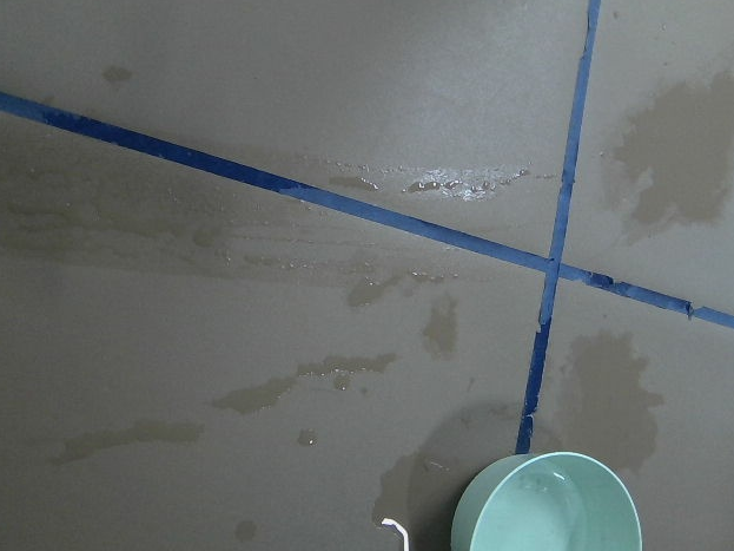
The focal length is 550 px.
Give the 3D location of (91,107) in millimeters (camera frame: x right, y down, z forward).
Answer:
(-149, -90, 295)

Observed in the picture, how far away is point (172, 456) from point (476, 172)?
254 millimetres

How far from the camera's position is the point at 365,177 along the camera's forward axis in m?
0.34

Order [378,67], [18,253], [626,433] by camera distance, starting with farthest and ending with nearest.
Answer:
[626,433] → [378,67] → [18,253]

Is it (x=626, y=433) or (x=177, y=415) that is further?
(x=626, y=433)

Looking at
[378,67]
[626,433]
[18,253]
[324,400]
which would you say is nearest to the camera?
[18,253]

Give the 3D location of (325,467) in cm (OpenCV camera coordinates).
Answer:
(-2.4, 11.3, 32.1)

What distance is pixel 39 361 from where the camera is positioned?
0.28 m

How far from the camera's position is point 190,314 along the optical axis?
30.4 cm

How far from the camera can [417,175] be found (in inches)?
13.91

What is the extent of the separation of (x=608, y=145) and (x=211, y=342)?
31.1 cm

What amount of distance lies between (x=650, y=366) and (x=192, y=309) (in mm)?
322

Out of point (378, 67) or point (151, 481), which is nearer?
point (151, 481)

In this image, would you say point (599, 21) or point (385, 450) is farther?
point (599, 21)

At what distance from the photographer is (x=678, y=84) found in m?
0.43

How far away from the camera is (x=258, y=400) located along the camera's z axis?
31.2 centimetres

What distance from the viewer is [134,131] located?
302mm

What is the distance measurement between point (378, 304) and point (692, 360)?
0.25 metres

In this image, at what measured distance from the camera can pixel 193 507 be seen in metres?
0.30

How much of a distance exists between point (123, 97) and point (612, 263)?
1.105ft

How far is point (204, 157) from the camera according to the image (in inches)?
12.29

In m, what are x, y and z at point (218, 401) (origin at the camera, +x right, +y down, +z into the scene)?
(-0.083, 0.070, 0.305)

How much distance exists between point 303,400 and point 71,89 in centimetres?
21.3
